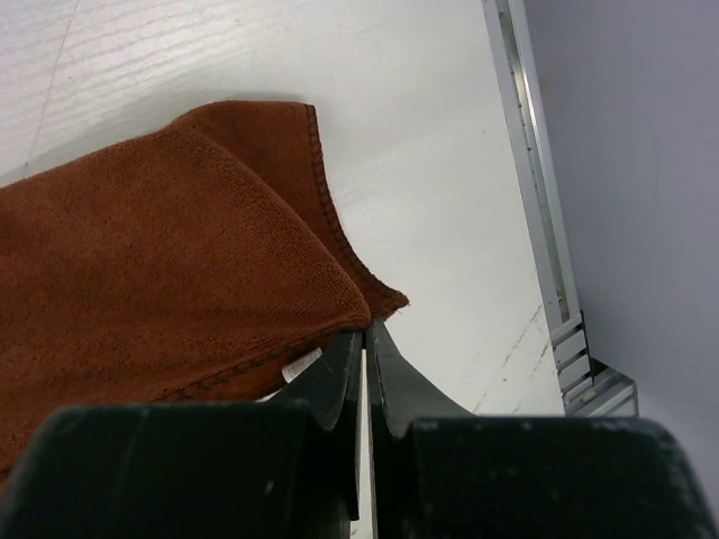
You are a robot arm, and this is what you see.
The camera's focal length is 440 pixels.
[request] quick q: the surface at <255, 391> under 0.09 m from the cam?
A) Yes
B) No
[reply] B)
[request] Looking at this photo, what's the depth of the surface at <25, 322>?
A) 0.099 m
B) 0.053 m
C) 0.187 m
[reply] C)
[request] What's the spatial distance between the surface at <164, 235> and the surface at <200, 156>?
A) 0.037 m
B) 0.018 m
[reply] A)
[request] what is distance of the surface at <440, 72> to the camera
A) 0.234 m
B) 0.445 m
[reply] A)
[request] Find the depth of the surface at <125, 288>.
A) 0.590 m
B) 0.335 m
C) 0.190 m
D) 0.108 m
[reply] C)
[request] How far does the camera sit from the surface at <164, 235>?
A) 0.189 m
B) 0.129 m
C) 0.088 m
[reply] A)
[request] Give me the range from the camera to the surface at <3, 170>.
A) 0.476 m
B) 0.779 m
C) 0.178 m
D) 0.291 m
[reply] C)
